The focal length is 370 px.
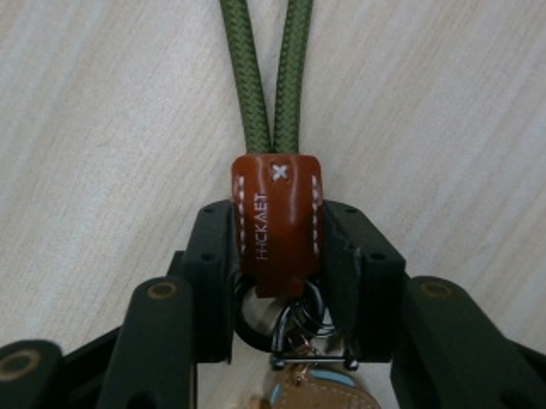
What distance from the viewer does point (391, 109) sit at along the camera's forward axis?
110 millimetres

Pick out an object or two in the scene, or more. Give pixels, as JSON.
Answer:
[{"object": "charm", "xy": [318, 397]}, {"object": "cord", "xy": [290, 79]}]

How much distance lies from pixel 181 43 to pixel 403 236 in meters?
0.085

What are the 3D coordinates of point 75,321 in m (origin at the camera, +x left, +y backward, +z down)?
(0.060, -0.108, 0.035)

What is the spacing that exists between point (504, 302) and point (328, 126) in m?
0.077

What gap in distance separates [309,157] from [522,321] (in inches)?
3.52

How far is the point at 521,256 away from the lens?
0.117 metres

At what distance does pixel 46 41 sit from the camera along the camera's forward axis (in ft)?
0.325

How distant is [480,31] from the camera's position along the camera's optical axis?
0.109 metres

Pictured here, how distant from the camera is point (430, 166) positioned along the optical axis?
11.2 cm

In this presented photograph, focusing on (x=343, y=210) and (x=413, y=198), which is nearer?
(x=343, y=210)

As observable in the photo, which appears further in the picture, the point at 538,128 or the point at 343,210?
the point at 538,128

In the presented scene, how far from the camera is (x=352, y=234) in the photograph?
0.263 feet

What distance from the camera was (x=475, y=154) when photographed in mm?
113

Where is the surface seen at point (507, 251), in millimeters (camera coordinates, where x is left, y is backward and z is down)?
(-71, -117, 14)

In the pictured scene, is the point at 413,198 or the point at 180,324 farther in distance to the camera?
the point at 413,198

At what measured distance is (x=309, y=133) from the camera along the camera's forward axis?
0.357ft

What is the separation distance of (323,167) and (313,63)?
3.0 centimetres
